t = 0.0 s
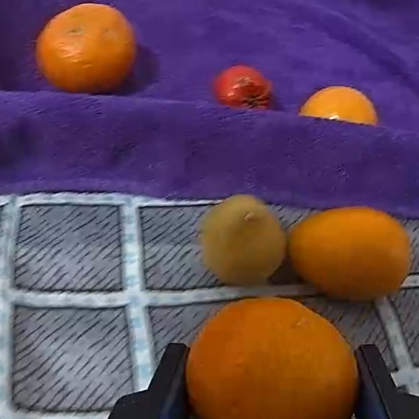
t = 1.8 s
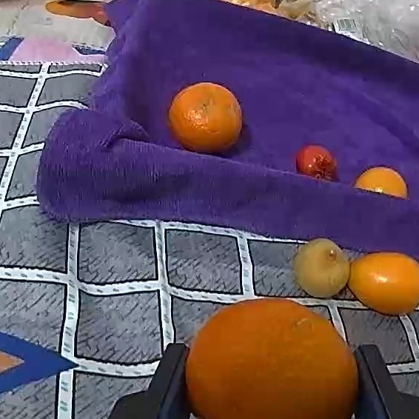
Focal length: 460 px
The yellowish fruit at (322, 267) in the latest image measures 27 mm across.
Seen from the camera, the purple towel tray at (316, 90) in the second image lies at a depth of 353 mm.
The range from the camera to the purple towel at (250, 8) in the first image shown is 256 mm.
